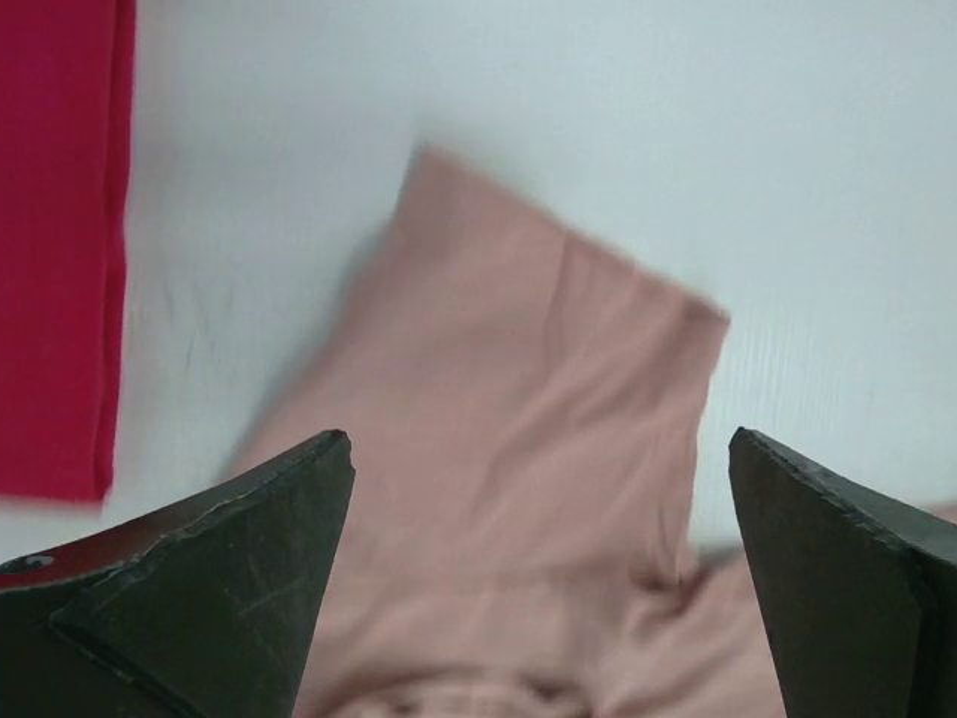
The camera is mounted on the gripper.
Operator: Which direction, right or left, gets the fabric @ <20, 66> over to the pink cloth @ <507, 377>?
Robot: right
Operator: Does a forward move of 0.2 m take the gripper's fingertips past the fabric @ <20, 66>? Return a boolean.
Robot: true
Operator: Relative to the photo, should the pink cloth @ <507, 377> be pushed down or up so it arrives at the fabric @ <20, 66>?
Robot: up
